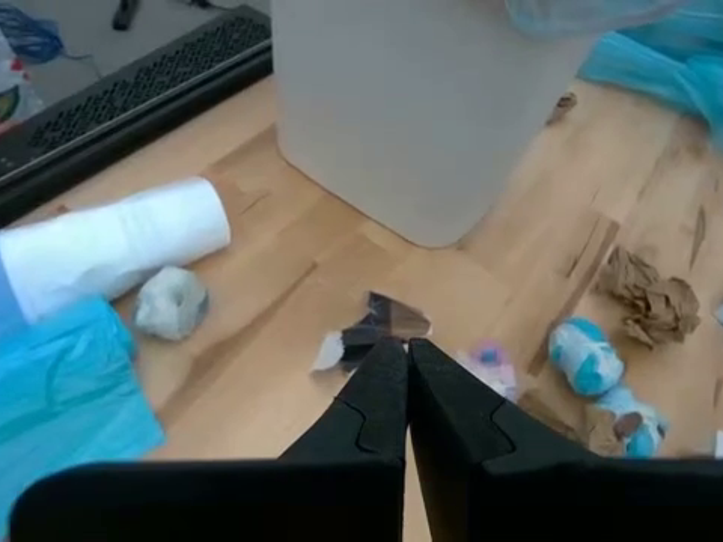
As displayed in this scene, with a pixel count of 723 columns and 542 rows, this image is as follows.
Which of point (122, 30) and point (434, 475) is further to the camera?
point (122, 30)

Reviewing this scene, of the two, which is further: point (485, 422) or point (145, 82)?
point (145, 82)

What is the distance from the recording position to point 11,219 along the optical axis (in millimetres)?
347

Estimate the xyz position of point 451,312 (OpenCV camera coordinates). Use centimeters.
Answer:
(6.8, 3.1, 36.7)

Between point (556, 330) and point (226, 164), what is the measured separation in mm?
293

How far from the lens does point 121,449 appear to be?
0.275 meters

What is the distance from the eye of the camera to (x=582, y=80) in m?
0.573

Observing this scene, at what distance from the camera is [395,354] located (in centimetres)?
9.4

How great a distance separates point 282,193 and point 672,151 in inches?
16.79

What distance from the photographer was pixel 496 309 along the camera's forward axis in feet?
1.228

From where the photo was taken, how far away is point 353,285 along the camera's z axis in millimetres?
366

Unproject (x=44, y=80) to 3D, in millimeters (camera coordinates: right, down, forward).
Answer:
(-1063, -639, 1630)

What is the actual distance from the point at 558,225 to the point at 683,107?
287 mm

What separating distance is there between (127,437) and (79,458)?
2.5 centimetres

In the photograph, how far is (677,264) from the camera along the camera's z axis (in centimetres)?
43.2

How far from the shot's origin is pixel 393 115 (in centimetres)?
31.1

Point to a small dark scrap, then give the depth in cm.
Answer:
(387,319), 31.9 cm

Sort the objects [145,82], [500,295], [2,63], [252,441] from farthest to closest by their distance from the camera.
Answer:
1. [2,63]
2. [145,82]
3. [500,295]
4. [252,441]
